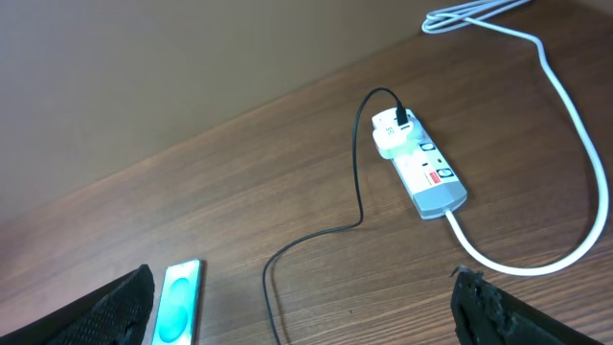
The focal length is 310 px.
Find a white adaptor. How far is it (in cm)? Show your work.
Position in the image: (405, 144)
Opposite edges: (398, 173), (436, 148)
Span in the image = √((436 − 398)² + (173 − 148)²) = 45 px
Physical span ≈ 6.8 cm
Distance = focal length × physical span / span in the image = 310 × 6.8 / 45 = 46.8 cm
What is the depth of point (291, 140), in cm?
61.4
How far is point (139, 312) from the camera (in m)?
0.087
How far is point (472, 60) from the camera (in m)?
0.573
